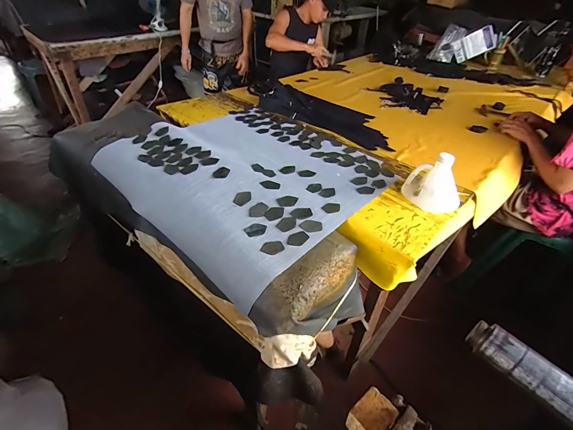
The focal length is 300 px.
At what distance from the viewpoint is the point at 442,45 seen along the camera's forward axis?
215.9cm

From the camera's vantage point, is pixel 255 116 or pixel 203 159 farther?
pixel 255 116

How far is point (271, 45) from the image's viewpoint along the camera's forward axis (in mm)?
1951

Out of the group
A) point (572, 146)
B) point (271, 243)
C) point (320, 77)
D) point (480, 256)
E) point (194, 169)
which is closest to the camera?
point (271, 243)

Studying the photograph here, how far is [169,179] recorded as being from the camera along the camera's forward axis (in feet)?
2.836

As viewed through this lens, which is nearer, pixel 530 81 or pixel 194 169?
pixel 194 169

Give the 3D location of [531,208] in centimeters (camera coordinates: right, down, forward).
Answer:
(102.8, -2.7, 126.6)

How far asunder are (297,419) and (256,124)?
1186 mm

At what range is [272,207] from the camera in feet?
2.644

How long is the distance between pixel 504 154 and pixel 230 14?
7.162 feet

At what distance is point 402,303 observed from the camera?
3.741 feet

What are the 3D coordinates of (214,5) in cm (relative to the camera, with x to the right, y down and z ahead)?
(-53.6, -156.7, 225.7)

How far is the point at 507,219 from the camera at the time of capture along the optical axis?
1.339m

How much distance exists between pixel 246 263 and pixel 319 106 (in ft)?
3.282

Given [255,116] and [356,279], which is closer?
[356,279]

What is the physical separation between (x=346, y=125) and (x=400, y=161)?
0.325 m

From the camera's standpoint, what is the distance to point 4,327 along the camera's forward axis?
1.435 meters

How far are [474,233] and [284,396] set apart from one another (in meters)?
1.293

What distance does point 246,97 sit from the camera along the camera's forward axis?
5.017 feet

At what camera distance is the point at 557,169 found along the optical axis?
1.107m

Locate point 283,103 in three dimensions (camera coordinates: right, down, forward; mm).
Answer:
(-15, -513, 1389)

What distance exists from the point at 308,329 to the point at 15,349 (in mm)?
1594

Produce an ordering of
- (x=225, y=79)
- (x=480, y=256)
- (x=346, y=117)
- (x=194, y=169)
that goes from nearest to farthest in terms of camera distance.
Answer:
(x=194, y=169) → (x=346, y=117) → (x=480, y=256) → (x=225, y=79)
